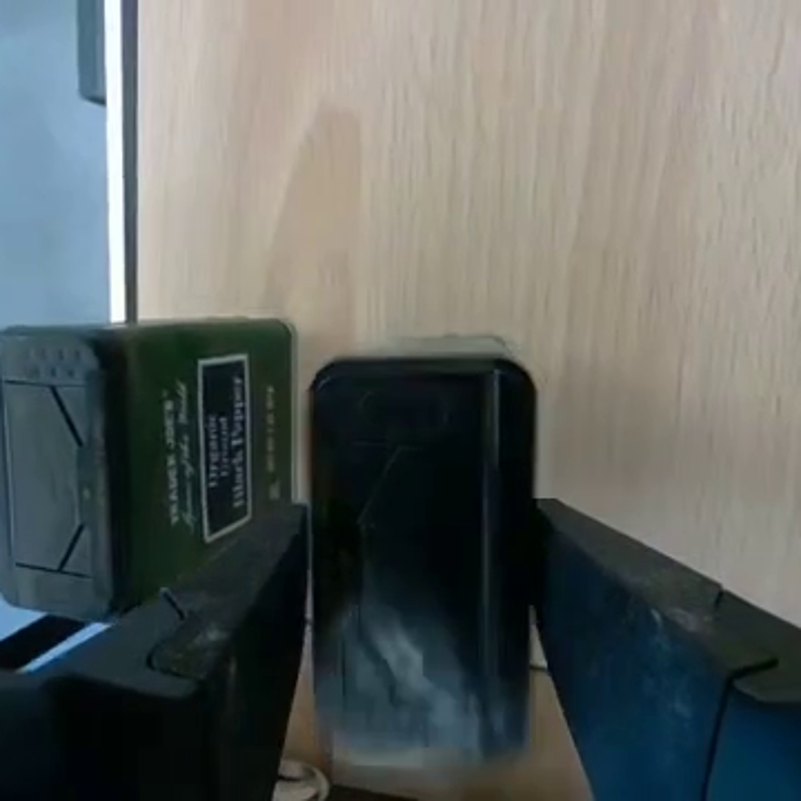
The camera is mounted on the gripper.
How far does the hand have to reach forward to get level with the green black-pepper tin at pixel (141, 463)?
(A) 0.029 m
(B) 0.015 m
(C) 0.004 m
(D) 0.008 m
A
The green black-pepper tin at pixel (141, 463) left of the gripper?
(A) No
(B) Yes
B
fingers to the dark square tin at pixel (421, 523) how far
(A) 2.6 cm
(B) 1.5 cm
B
